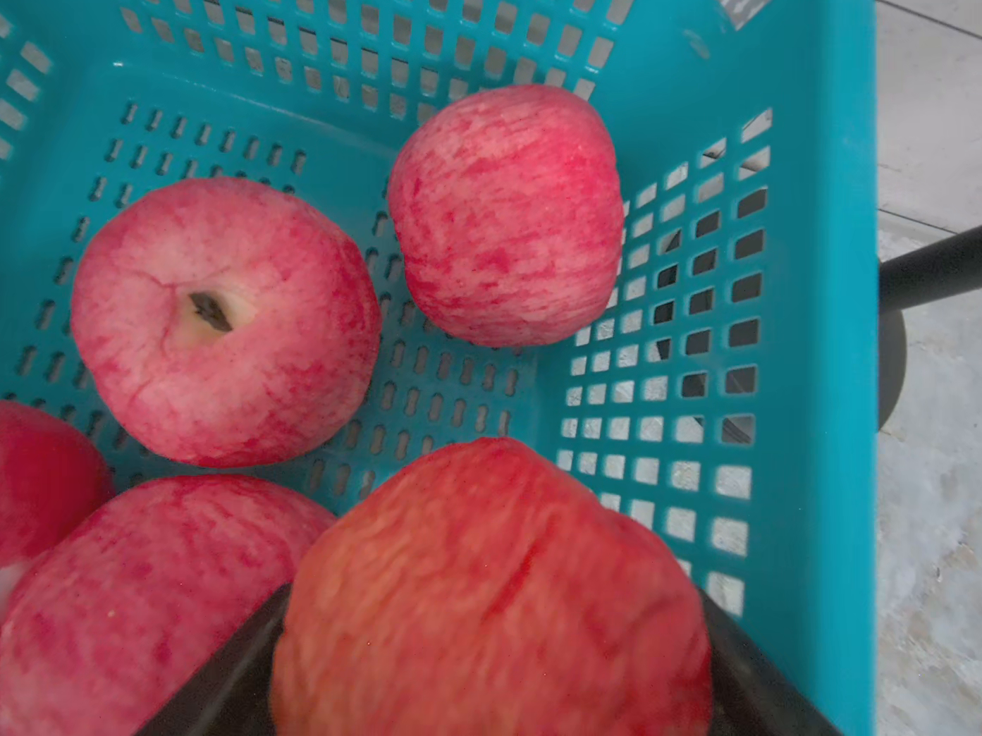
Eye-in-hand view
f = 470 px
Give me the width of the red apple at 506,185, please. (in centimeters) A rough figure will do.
6 cm
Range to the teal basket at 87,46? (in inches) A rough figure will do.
7 in
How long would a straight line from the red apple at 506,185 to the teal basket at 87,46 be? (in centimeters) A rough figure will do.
17 cm
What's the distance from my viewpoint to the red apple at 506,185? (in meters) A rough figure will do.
0.12 m
